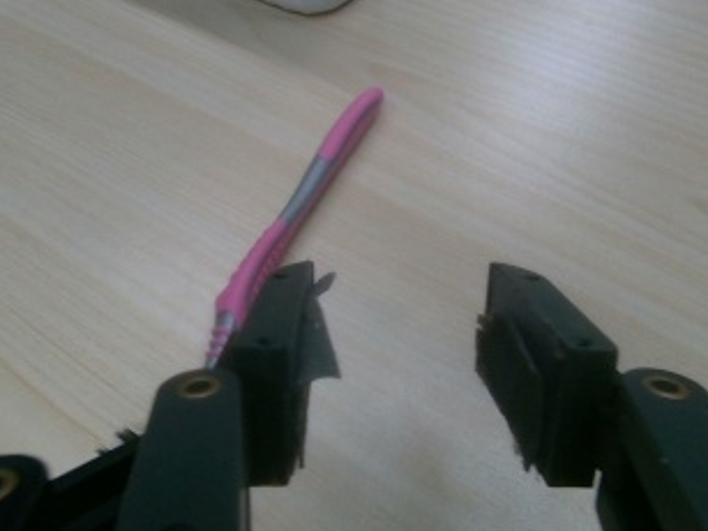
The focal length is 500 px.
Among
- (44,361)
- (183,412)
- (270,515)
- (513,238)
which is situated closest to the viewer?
(183,412)

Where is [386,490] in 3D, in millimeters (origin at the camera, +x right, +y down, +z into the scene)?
(9, 62, 137)

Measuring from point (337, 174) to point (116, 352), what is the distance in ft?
0.331

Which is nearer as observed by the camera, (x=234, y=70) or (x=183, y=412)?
(x=183, y=412)

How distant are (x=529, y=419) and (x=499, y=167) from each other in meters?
0.140

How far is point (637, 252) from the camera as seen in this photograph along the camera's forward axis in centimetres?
17.8

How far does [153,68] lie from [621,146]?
0.208 m

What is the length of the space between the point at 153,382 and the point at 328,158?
100 mm

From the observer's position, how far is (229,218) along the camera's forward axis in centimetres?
18.5

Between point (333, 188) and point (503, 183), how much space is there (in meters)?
0.066

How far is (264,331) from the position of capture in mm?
76

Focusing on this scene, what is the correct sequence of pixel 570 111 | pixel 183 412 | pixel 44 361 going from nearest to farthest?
pixel 183 412 → pixel 44 361 → pixel 570 111

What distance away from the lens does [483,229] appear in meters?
0.183

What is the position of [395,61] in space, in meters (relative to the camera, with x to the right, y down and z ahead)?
(0.019, -0.095, 0.233)

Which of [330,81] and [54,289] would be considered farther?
[330,81]

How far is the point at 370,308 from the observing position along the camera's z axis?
16.6cm

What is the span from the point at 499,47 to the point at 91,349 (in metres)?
0.216

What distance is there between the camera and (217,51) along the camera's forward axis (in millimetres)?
236

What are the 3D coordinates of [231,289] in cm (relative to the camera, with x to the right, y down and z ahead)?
(-4.0, 0.8, 16.3)

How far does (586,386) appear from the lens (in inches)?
2.77

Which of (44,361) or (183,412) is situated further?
(44,361)

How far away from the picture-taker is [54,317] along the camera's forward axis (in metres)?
0.164

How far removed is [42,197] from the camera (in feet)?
0.624
